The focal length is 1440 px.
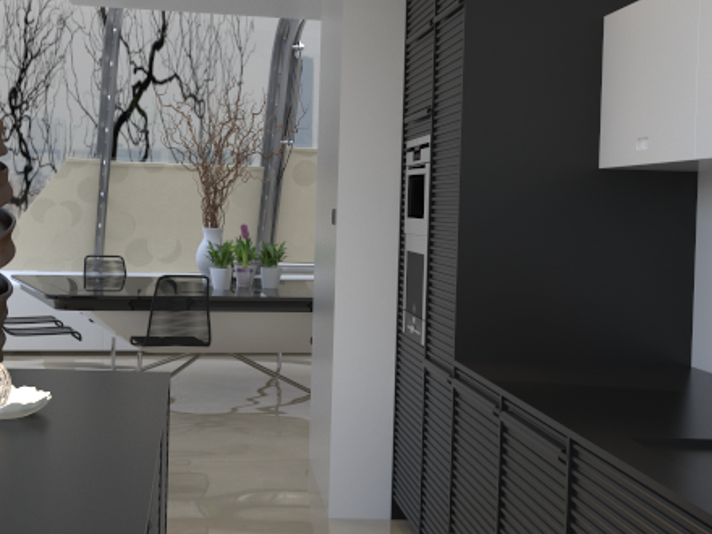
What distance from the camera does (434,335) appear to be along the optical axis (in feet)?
17.7

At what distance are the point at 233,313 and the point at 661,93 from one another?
5837 millimetres

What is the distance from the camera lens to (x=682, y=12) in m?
4.15

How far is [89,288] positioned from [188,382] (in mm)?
1426

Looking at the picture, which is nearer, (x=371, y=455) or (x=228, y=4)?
(x=371, y=455)

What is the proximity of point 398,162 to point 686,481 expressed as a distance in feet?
11.9

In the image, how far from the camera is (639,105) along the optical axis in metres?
4.51

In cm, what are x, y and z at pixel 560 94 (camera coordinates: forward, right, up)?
(493, 69, 58)

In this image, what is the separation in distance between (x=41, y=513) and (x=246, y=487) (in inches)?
185

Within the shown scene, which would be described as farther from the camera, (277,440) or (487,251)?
(277,440)

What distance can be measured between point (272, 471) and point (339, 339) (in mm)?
1353

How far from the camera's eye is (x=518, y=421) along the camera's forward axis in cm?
393

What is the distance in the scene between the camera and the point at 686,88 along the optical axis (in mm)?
4091

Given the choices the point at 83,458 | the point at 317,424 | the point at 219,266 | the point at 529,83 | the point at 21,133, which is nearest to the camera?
the point at 83,458

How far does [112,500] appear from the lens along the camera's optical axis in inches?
94.5

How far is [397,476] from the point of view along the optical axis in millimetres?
6252

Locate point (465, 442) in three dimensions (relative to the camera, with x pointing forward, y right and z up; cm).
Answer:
(473, 35, -57)

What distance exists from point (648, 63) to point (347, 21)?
2.08 metres

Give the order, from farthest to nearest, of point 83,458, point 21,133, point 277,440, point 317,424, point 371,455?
point 21,133 > point 277,440 > point 317,424 > point 371,455 > point 83,458

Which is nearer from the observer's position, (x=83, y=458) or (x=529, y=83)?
(x=83, y=458)

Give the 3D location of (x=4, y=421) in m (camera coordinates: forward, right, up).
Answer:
(3.21, -0.80, -0.35)

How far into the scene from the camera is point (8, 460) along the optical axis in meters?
2.73

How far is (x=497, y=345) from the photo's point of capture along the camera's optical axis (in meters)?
4.94
